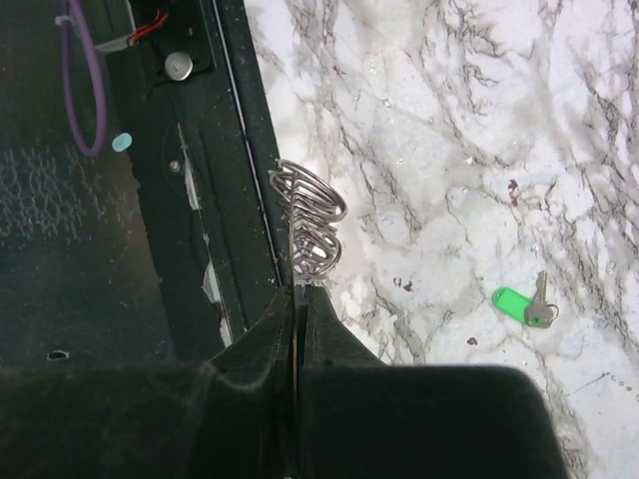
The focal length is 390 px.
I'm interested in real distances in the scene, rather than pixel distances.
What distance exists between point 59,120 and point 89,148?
4.8 centimetres

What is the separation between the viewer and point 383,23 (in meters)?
0.376

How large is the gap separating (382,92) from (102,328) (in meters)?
0.381

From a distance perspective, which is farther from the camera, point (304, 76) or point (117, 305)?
point (117, 305)

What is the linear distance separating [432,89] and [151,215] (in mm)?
310

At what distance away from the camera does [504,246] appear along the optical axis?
0.366 m

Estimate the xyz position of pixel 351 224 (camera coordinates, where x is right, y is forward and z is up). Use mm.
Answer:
(29, 383, 18)

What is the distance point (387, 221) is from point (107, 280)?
302mm

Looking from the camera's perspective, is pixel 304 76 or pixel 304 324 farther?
pixel 304 76

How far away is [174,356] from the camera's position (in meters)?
0.408

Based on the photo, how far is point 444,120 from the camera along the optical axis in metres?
0.370

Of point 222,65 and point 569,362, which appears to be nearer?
point 569,362

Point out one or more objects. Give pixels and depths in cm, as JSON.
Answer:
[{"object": "mint green key", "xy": [518, 304], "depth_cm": 36.5}]

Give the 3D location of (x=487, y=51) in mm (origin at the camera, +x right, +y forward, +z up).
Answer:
(155, 364, 180)

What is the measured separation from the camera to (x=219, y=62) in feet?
1.304

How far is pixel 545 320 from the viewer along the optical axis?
0.360 m

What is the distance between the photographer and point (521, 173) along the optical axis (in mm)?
363

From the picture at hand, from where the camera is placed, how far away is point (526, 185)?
36.2cm
